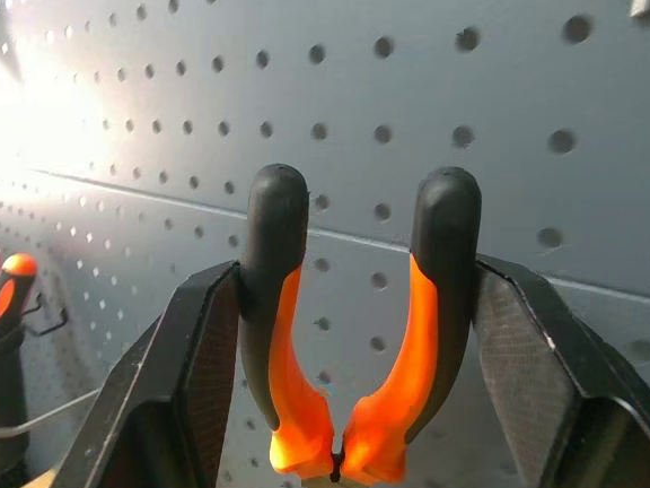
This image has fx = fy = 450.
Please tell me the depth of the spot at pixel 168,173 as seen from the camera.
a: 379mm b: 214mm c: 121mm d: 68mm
b
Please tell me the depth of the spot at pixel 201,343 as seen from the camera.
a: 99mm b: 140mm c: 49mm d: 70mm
d
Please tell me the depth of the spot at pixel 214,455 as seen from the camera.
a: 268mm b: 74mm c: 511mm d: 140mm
b
